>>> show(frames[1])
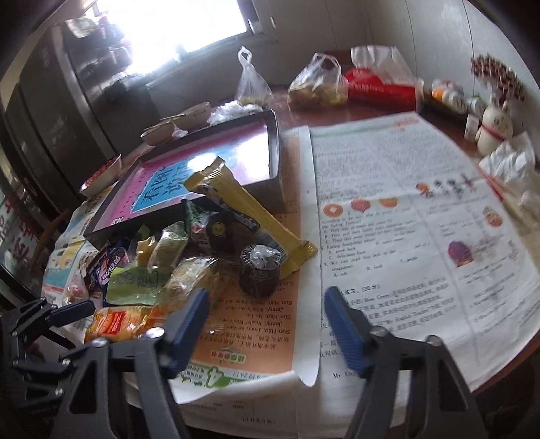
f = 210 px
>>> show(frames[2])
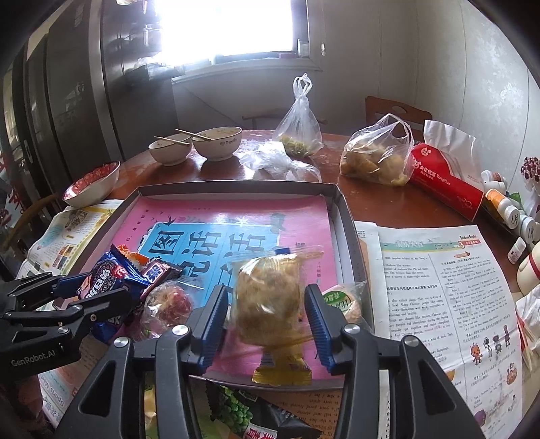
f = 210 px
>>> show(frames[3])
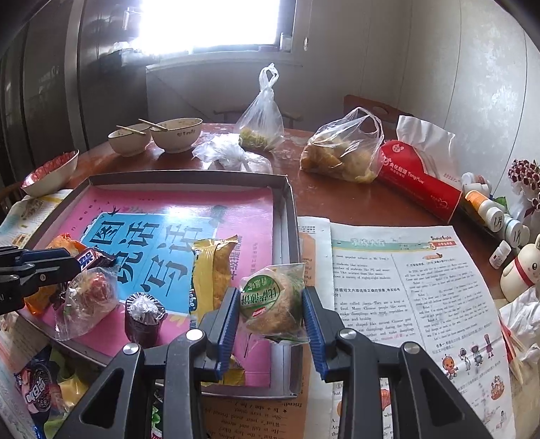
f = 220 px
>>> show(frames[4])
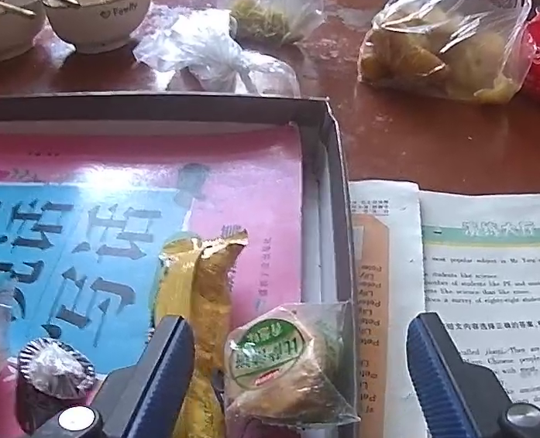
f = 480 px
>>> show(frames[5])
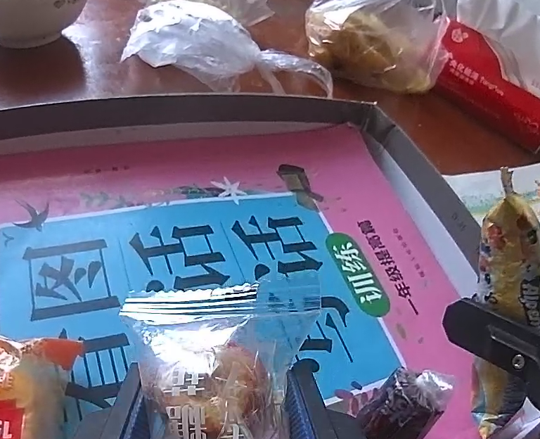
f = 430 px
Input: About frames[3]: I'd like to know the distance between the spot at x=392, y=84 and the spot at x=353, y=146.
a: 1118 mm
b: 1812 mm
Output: a
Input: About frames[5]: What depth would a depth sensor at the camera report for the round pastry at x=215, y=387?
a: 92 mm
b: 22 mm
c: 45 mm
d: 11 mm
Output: a
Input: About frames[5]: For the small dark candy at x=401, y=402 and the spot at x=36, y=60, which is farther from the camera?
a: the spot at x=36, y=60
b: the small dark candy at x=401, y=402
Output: a
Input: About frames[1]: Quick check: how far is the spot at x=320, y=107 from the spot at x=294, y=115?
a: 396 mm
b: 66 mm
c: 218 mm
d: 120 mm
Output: b
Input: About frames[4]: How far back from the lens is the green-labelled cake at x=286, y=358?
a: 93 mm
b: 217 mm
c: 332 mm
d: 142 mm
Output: d
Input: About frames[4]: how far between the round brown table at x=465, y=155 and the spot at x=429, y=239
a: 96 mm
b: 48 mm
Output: a
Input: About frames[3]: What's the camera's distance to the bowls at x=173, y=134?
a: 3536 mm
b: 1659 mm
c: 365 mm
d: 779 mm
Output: c
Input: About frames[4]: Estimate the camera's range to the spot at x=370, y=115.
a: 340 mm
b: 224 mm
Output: a
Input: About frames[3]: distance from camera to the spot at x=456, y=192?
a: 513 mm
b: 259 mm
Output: b
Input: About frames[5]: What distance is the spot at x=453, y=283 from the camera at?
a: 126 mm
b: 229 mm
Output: b
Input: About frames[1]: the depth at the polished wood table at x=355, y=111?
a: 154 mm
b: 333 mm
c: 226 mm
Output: b
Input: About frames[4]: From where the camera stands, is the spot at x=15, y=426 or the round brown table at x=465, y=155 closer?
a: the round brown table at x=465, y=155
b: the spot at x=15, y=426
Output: b
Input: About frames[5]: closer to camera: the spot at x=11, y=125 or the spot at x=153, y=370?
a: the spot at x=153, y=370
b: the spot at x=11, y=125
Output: a
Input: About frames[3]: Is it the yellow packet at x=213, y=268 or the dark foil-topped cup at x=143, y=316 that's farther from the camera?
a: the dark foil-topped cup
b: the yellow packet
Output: b
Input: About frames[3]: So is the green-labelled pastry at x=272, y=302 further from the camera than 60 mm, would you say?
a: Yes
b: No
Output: a
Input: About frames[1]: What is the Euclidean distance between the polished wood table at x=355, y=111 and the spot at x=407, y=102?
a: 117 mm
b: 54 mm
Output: a
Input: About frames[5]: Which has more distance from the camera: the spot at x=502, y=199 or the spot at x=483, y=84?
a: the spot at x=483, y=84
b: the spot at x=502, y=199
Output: a
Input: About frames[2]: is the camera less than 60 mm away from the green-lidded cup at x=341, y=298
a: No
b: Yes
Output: a
